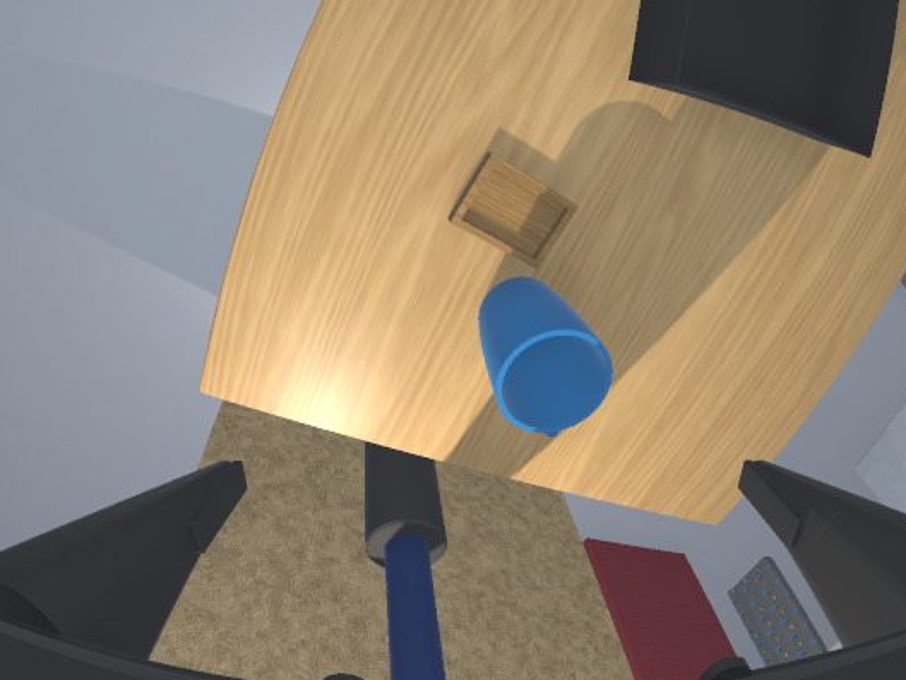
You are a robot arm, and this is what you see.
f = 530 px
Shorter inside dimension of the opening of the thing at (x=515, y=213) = 0.047 m
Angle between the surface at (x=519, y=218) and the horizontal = 0 degrees
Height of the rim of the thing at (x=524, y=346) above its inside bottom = 0.100 m
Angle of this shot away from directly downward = 29 degrees
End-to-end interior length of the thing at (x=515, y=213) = 0.067 m
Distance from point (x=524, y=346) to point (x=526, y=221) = 0.116 m
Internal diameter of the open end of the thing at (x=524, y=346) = 0.074 m
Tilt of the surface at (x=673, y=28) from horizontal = 89 degrees
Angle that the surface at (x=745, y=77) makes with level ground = 0 degrees
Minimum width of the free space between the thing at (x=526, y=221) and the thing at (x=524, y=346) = 0.010 m
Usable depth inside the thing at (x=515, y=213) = 0.009 m
